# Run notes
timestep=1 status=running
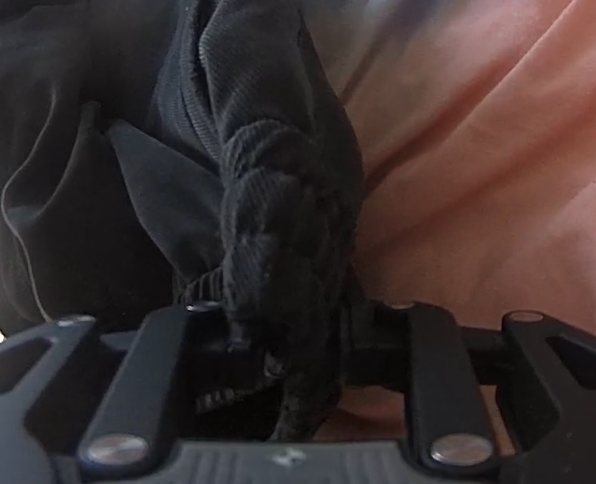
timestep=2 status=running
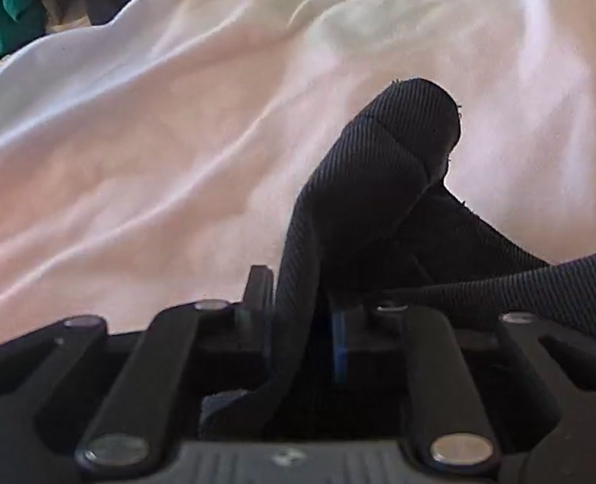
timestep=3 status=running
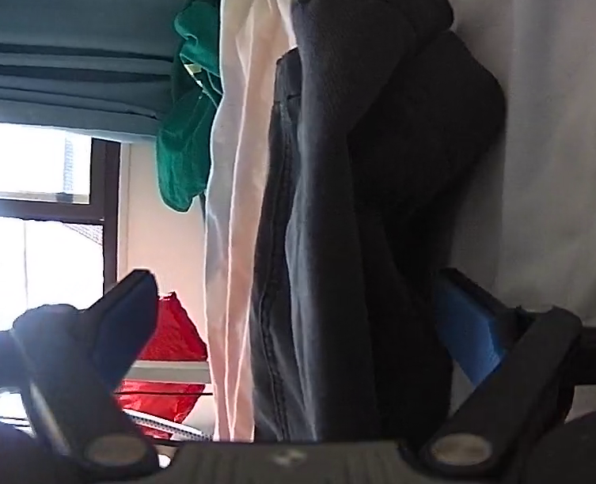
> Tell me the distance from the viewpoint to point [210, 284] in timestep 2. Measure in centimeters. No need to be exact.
22 centimeters.
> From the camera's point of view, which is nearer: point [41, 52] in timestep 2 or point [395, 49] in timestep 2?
Point [395, 49] in timestep 2.
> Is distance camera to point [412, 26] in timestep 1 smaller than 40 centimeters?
Yes.
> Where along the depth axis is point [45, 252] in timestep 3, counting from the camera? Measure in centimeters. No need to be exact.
193 centimeters.
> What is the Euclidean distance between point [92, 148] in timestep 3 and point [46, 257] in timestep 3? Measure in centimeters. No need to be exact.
44 centimeters.
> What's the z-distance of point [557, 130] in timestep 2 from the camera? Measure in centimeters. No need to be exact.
22 centimeters.
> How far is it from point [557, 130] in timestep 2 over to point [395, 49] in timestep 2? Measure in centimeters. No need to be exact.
10 centimeters.
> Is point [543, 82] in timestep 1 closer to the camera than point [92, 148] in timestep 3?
Yes.
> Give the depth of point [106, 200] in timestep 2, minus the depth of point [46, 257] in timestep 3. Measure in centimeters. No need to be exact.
-167 centimeters.
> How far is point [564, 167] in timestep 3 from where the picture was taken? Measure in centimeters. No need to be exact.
14 centimeters.
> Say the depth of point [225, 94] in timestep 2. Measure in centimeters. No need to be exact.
30 centimeters.
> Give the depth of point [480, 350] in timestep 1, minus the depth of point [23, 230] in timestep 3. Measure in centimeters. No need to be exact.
-180 centimeters.
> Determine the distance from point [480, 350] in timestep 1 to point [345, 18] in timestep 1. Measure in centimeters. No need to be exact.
21 centimeters.
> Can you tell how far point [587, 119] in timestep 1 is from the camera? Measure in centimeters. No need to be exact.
16 centimeters.
